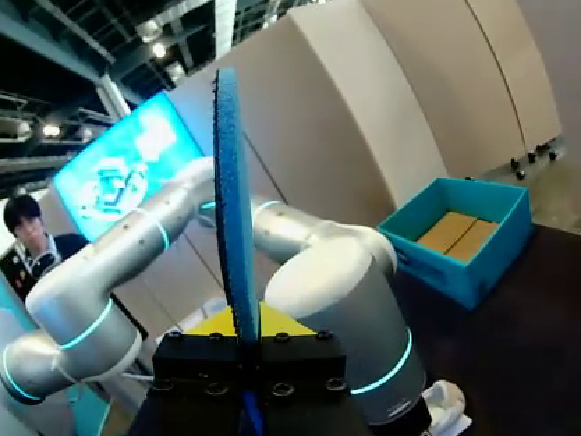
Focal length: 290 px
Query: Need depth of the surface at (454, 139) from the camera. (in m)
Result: 2.046
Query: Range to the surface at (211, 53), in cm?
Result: 658.9
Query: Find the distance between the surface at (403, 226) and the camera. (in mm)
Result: 888
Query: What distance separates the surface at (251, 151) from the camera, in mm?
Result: 1992
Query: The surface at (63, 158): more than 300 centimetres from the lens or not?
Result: Yes.
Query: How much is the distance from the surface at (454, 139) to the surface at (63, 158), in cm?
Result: 783.0
